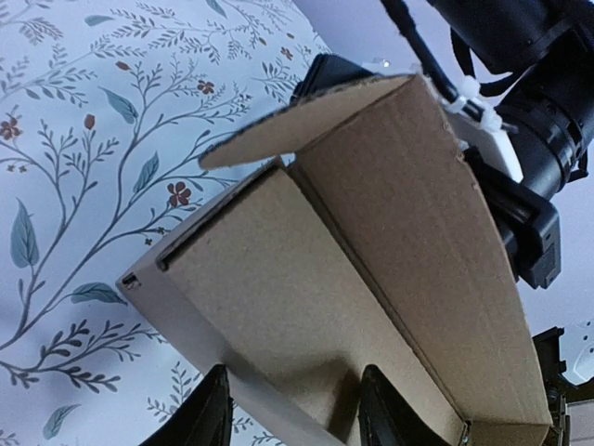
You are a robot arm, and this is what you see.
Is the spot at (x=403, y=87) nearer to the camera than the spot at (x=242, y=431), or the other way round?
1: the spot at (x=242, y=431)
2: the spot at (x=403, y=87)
2
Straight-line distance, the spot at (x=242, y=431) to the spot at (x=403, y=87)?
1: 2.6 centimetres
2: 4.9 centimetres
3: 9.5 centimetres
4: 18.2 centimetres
4
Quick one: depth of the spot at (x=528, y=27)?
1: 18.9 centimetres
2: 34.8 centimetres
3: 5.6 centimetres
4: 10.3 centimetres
4
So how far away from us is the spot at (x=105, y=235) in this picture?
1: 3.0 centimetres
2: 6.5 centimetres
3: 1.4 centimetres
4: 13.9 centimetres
4
